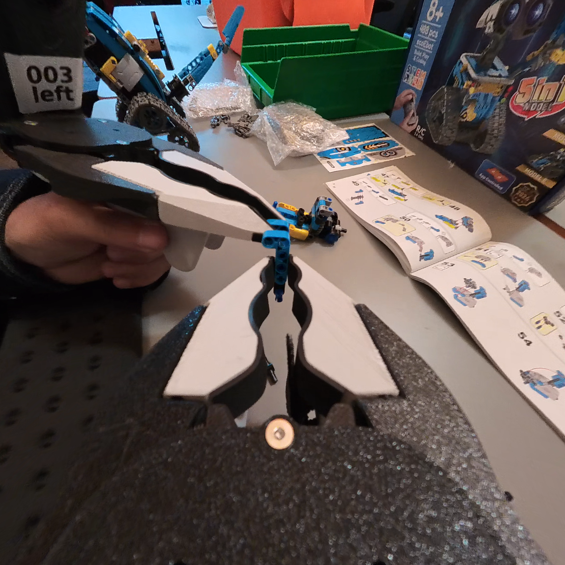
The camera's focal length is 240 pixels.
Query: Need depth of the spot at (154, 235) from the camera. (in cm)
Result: 13.9 centimeters
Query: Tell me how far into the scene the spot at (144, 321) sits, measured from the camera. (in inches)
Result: 8.7 inches
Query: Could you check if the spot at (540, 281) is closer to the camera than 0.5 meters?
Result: yep
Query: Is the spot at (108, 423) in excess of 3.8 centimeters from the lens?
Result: yep
